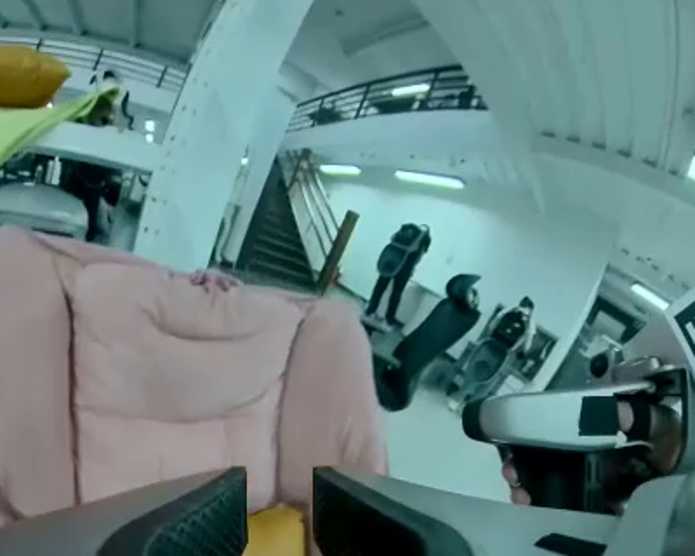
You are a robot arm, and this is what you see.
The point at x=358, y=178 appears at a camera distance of 5.29 m.
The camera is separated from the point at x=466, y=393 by 2.70 m.
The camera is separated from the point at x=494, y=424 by 0.14 m.
